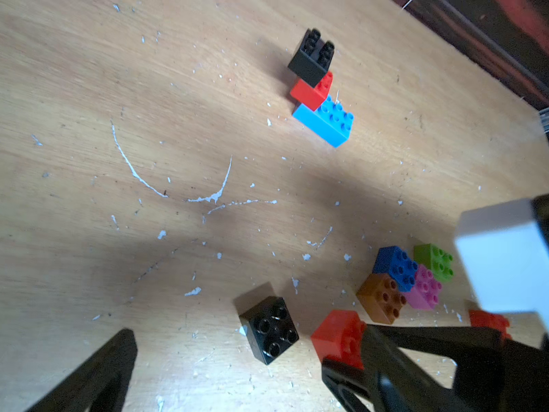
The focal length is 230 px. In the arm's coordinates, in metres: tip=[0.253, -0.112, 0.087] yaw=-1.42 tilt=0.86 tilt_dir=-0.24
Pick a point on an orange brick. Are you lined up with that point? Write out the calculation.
Orange brick: at (381, 298)
Going straight down, the gripper lands at: (196, 316)
Gap right in the image ≈ 0.161 m
Gap up in the image ≈ 0.010 m
Image right, in the arm's axes = (cos(yaw), sin(yaw)) = (cos(-1.42), sin(-1.42)) = (0.150, -0.989)
Image up, in the arm's axes = (-sin(yaw), cos(yaw)) = (0.989, 0.150)
Move = gap right × image right + gap up × image up = 0.161 × (0.150, -0.989) + 0.010 × (0.989, 0.150) = (0.034, -0.158) m
New position = tip + move = (0.253, -0.112) + (0.034, -0.158) = (0.287, -0.270) m
Distance to move = √(0.034² + (-0.158)²) = 0.162 m
Lined up (within 0.02 m)? 0.162 ≥ 0.02, so no
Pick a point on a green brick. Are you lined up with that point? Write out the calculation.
Green brick: at (434, 261)
Going straight down, the gripper lands at: (196, 316)
Gap right in the image ≈ 0.259 m
Gap up in the image ≈ 0.045 m
Image right, in the arm's axes = (cos(yaw), sin(yaw)) = (cos(-1.42), sin(-1.42)) = (0.150, -0.989)
Image up, in the arm's axes = (-sin(yaw), cos(yaw)) = (0.989, 0.150)
Move = gap right × image right + gap up × image up = 0.259 × (0.150, -0.989) + 0.045 × (0.989, 0.150) = (0.083, -0.249) m
New position = tip + move = (0.253, -0.112) + (0.083, -0.249) = (0.336, -0.361) m
Distance to move = √(0.083² + (-0.249)²) = 0.262 m
Lined up (within 0.02 m)? 0.262 ≥ 0.02, so no
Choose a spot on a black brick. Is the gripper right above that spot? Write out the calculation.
Black brick: at (311, 57)
Going straight down, the gripper lands at: (196, 316)
Gap right in the image ≈ 0.076 m
Gap up in the image ≈ 0.200 m
Image right, in the arm's axes = (cos(yaw), sin(yaw)) = (cos(-1.42), sin(-1.42)) = (0.150, -0.989)
Image up, in the arm's axes = (-sin(yaw), cos(yaw)) = (0.989, 0.150)
Move = gap right × image right + gap up × image up = 0.076 × (0.150, -0.989) + 0.200 × (0.989, 0.150) = (0.209, -0.045) m
New position = tip + move = (0.253, -0.112) + (0.209, -0.045) = (0.462, -0.157) m
Distance to move = √(0.209² + (-0.045)²) = 0.214 m
Lined up (within 0.02 m)? 0.214 ≥ 0.02, so no
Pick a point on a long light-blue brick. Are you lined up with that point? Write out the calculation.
Long light-blue brick: at (326, 121)
Going straight down, the gripper lands at: (196, 316)
Gap right in the image ≈ 0.123 m
Gap up in the image ≈ 0.178 m
Image right, in the arm's axes = (cos(yaw), sin(yaw)) = (cos(-1.42), sin(-1.42)) = (0.150, -0.989)
Image up, in the arm's axes = (-sin(yaw), cos(yaw)) = (0.989, 0.150)
Move = gap right × image right + gap up × image up = 0.123 × (0.150, -0.989) + 0.178 × (0.989, 0.150) = (0.194, -0.095) m
New position = tip + move = (0.253, -0.112) + (0.194, -0.095) = (0.447, -0.207) m
Distance to move = √(0.194² + (-0.095)²) = 0.216 m
Lined up (within 0.02 m)? 0.216 ≥ 0.02, so no
